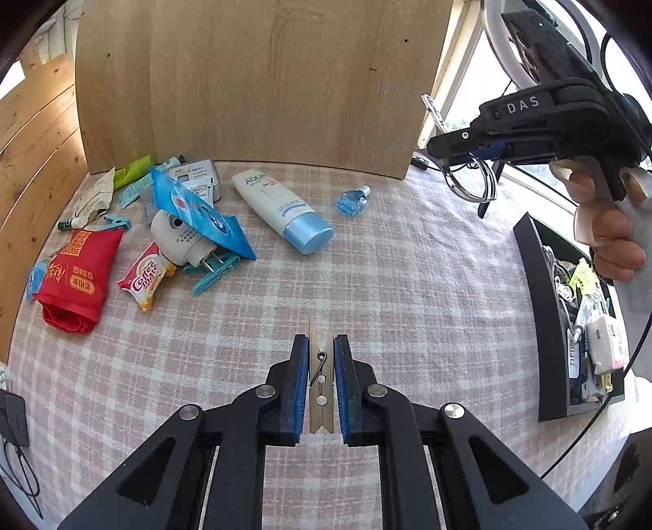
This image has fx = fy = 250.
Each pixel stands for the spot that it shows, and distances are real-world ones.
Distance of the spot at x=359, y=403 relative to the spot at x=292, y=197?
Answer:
0.219 m
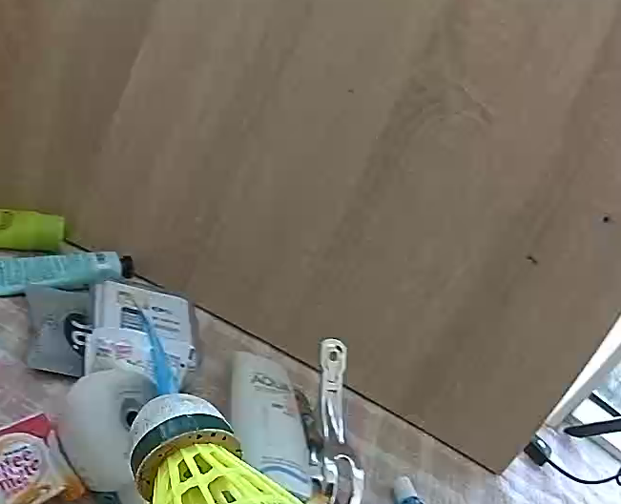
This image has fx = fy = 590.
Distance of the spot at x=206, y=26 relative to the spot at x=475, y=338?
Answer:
0.271 m
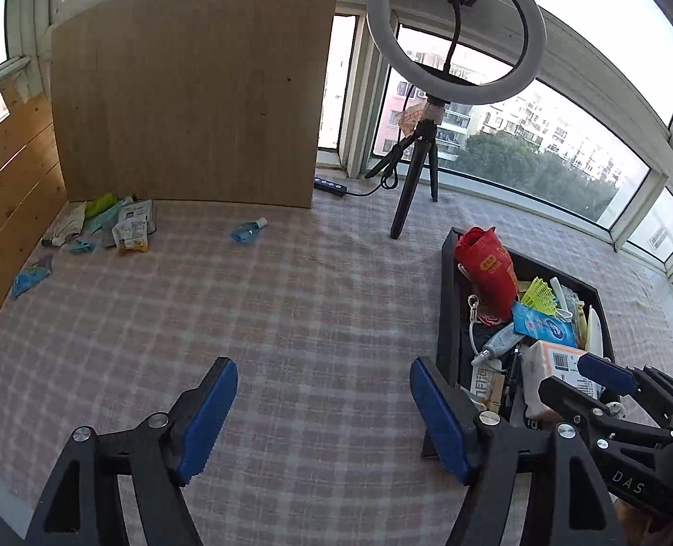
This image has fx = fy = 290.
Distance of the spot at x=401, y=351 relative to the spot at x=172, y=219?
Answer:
0.397 m
